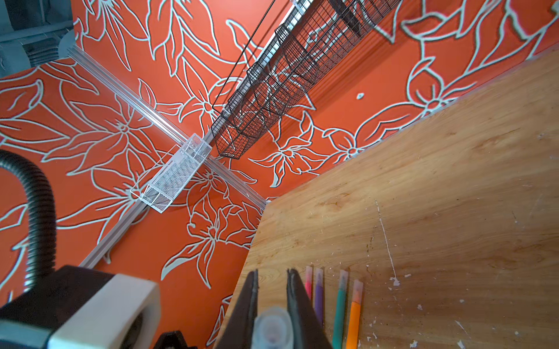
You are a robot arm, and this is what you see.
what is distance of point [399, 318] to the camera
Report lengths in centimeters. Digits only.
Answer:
28.7
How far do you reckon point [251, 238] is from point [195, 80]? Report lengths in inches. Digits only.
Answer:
25.0
